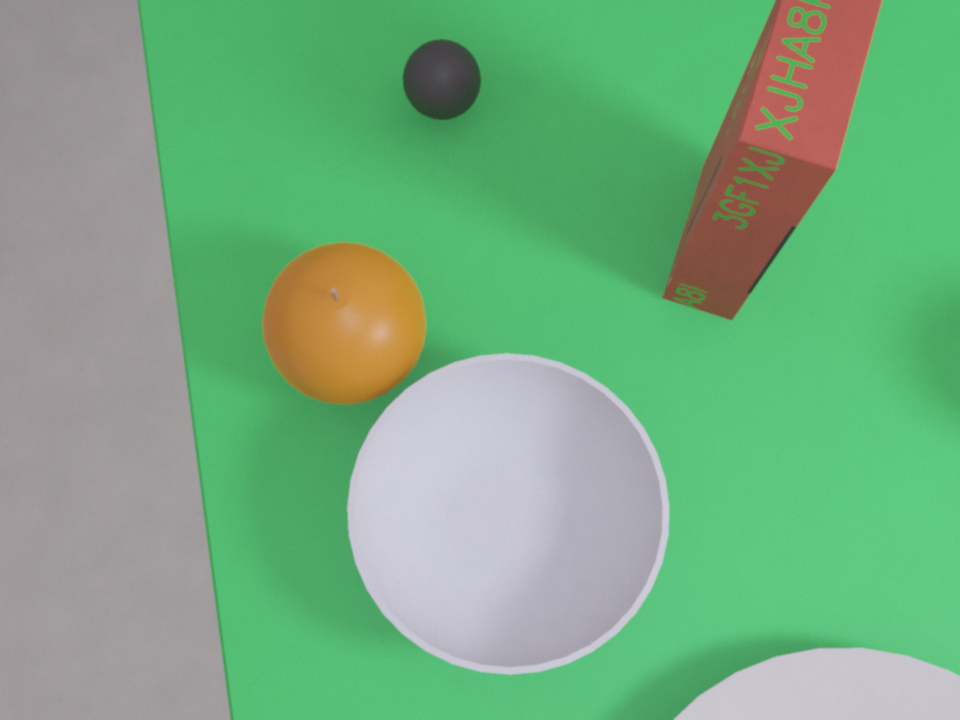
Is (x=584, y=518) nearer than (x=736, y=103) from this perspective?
No

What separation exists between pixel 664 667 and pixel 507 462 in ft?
0.412

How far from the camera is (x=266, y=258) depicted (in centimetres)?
60.7

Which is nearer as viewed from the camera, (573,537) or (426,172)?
(573,537)

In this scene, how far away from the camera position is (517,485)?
56.8 centimetres

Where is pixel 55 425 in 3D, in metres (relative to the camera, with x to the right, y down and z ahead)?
(-0.503, 0.078, 1.333)

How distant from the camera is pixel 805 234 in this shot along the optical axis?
0.613 m

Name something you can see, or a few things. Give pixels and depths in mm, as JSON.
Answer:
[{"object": "ball", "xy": [441, 79], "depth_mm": 593}]

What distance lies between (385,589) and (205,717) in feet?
2.673

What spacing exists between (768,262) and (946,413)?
0.147 m

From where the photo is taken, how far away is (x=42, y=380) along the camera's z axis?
134.9cm

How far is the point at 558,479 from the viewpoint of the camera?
56.8 cm

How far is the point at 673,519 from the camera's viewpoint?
22.34 inches

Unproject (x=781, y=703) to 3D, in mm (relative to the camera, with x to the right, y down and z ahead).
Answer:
(141, 161, 528)

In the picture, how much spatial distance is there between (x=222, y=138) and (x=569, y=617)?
1.054 feet

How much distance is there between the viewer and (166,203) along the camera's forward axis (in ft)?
2.019

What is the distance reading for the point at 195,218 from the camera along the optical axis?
61.3cm

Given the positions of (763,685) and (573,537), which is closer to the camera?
(763,685)
